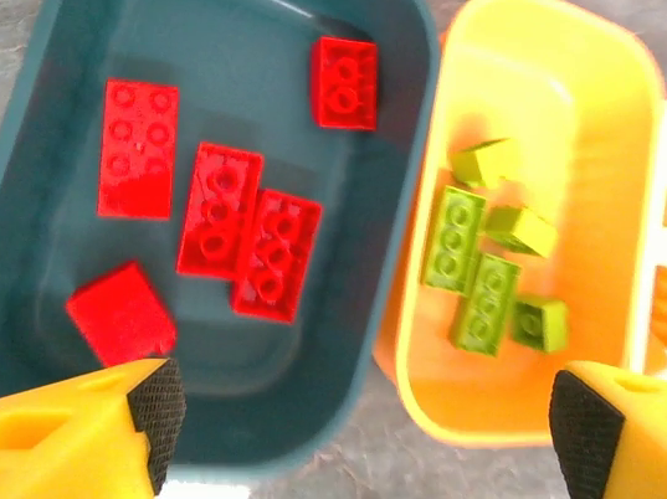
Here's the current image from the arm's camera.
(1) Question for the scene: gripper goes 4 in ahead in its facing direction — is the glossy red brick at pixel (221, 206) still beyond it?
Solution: yes
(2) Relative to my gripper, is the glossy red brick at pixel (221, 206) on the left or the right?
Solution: left
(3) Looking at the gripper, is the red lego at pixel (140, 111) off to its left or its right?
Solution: left
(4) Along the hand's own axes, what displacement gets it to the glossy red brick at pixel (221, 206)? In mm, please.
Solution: left 72 mm, down 35 mm, forward 145 mm
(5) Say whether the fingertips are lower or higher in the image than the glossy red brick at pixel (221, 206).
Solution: lower
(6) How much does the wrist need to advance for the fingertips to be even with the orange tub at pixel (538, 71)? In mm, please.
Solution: about 275 mm
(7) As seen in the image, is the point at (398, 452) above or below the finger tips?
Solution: below
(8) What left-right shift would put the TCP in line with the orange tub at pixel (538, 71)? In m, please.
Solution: right 0.118 m
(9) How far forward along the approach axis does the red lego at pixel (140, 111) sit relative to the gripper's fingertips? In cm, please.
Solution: about 15.1 cm
